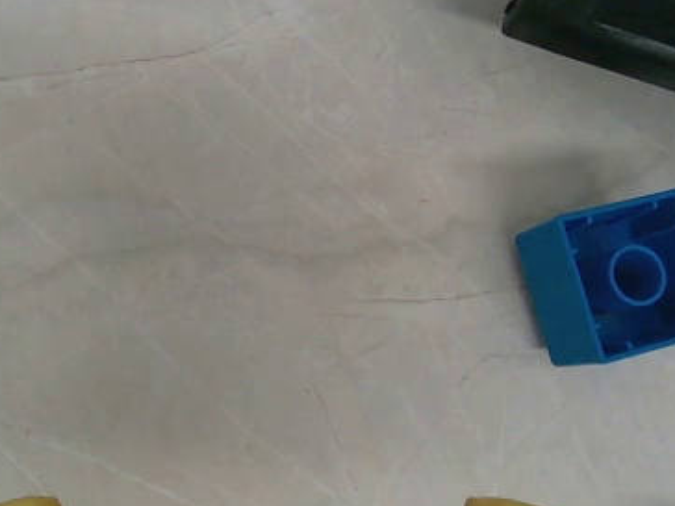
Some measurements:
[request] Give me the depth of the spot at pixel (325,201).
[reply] 6.7 in, roughly.
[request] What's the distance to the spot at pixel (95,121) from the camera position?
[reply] It's 6.4 in away.
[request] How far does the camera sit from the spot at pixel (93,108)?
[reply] It's 6.4 in away.
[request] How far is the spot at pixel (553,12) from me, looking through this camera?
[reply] About 6.2 in from the camera.
